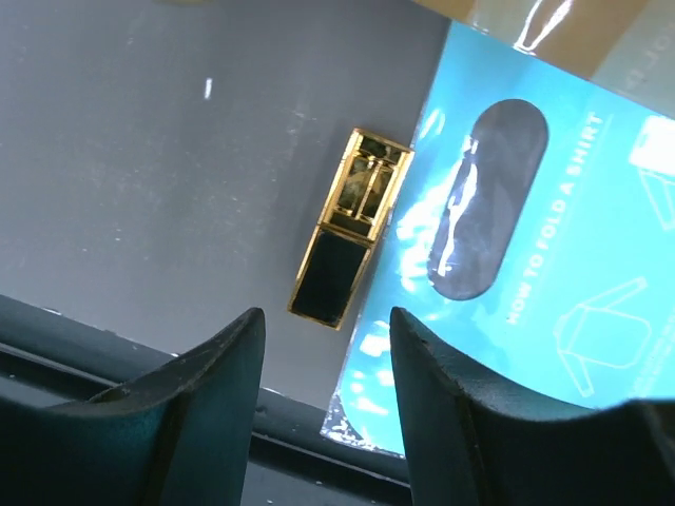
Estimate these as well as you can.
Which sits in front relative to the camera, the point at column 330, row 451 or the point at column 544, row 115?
the point at column 544, row 115
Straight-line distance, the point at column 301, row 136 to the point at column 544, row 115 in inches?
approximately 3.8 inches
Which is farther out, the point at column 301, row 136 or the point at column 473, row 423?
the point at column 301, row 136
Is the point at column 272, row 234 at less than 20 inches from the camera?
yes
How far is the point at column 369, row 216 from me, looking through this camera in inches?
approximately 6.0 inches
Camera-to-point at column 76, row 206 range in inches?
approximately 6.9 inches
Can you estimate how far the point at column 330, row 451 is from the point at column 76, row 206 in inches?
approximately 6.7 inches
